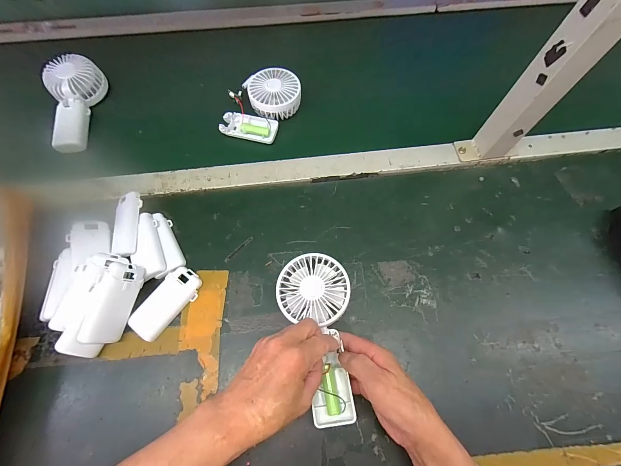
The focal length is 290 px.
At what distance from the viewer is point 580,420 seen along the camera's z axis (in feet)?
1.049

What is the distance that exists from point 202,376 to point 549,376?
1.356 feet

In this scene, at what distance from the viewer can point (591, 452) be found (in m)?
0.310

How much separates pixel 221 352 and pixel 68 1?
963 millimetres

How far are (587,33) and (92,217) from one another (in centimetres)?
61.7

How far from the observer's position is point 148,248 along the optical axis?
14.99 inches

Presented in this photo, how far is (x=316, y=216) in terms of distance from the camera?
429mm

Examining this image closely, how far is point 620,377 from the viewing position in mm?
342

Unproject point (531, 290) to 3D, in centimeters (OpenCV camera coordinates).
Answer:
(29.3, 7.6, 37.8)

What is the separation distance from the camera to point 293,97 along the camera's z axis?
0.472 meters

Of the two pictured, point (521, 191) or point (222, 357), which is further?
point (521, 191)

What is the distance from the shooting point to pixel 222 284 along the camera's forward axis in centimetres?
38.6

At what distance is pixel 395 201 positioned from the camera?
17.21 inches

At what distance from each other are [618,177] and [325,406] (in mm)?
561

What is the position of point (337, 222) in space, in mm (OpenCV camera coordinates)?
(40, -15, 424)

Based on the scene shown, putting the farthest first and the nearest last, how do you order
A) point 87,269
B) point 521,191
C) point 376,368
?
1. point 521,191
2. point 87,269
3. point 376,368

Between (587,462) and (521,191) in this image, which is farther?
(521,191)

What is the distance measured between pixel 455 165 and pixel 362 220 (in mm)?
183

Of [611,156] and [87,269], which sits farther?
[611,156]

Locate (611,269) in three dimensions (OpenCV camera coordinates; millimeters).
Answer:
(417, 51, 394)

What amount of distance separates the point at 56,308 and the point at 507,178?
649 millimetres

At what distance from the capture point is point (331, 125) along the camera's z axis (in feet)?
2.315

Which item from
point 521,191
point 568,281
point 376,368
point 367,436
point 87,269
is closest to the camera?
point 376,368
